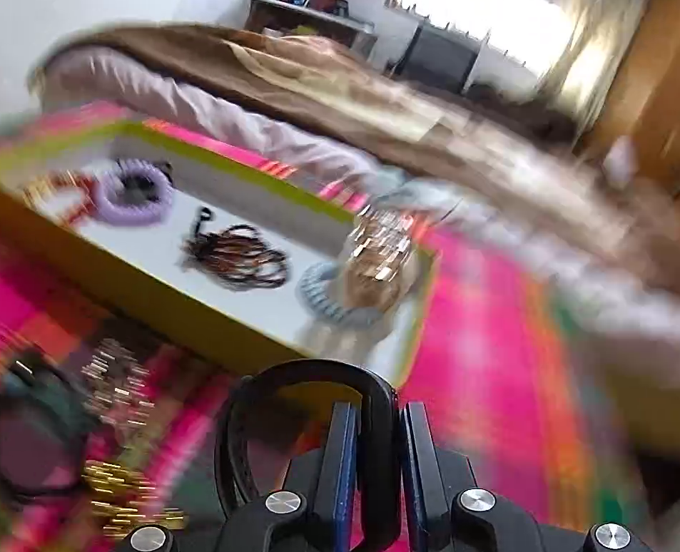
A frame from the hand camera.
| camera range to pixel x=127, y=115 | 435 millimetres. |
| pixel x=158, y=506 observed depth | 131 millimetres. |
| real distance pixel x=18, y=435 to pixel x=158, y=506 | 64 millimetres. |
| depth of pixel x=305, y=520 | 73 millimetres. |
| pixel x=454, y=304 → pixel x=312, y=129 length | 538 millimetres. |
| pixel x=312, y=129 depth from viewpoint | 751 millimetres. |
